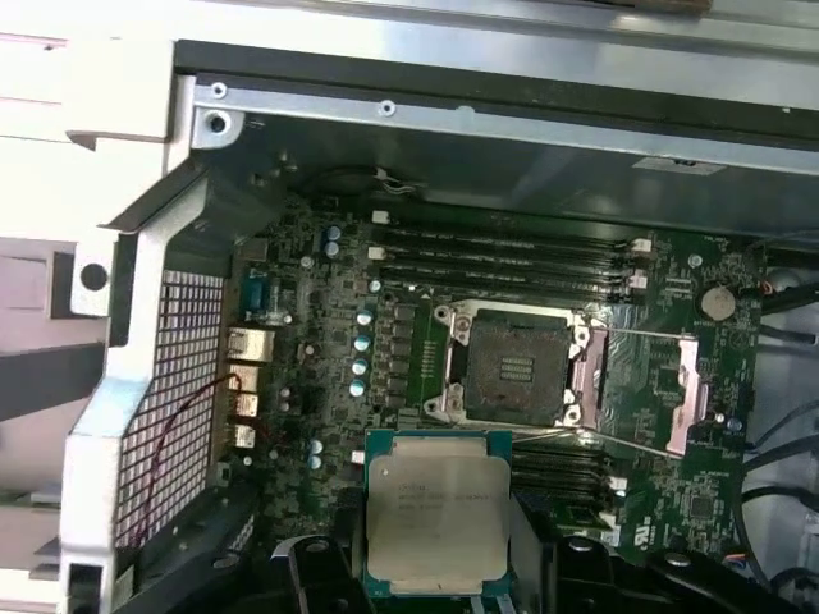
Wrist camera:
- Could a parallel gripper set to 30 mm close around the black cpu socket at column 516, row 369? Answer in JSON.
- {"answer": false}
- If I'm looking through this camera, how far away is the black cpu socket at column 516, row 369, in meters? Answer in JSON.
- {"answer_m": 0.297}
